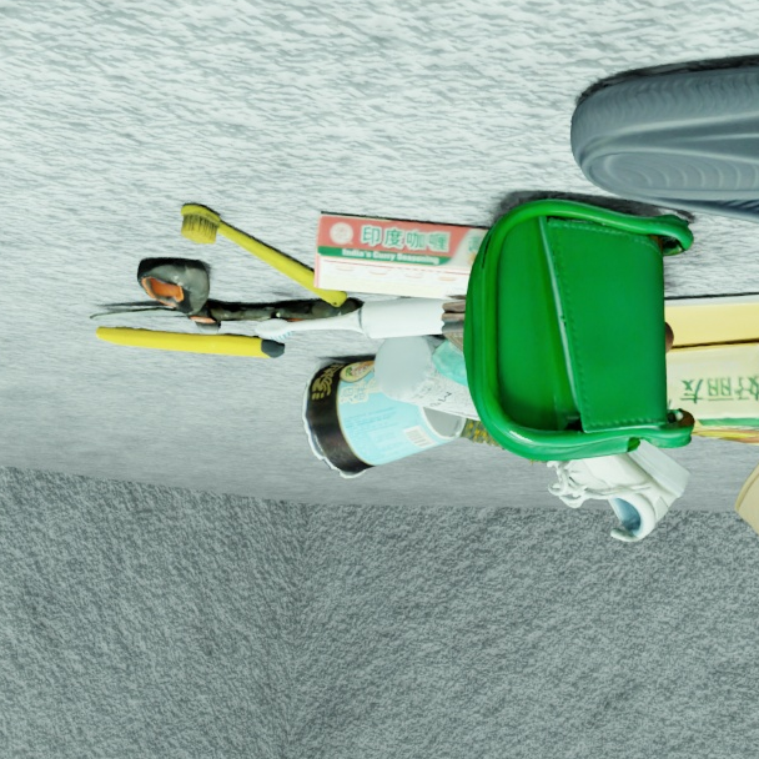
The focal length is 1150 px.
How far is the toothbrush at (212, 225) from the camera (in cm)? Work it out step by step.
Opposite edges: (181, 215), (346, 298)
Actual size across the view ≈ 11.5 cm
Apparent size = √((346 − 181)² + (298 − 215)²) = 185 px
Distance from the camera = focal length × actual size ÷ apparent size = 1150 × 11.5 ÷ 185 = 71.5 cm
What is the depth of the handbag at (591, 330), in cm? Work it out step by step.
Opposite edges: (577, 201), (577, 460)
Actual size across the view ≈ 13.4 cm
Apparent size = 460 − 201 = 259 px
Distance from the camera = focal length × actual size ÷ apparent size = 1150 × 13.4 ÷ 259 = 59.5 cm
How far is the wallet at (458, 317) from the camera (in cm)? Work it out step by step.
Opposite edges: (442, 324), (670, 326)
Actual size across the view ≈ 13.9 cm
Apparent size = √((670 − 442)² + (326 − 324)²) = 228 px
Distance from the camera = focal length × actual size ÷ apparent size = 1150 × 13.9 ÷ 228 = 70.1 cm
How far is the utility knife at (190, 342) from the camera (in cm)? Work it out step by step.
Opposite edges: (98, 336), (284, 348)
Actual size across the view ≈ 14.4 cm
Apparent size = √((284 − 98)² + (348 − 336)²) = 186 px
Distance from the camera = focal length × actual size ÷ apparent size = 1150 × 14.4 ÷ 186 = 89.0 cm
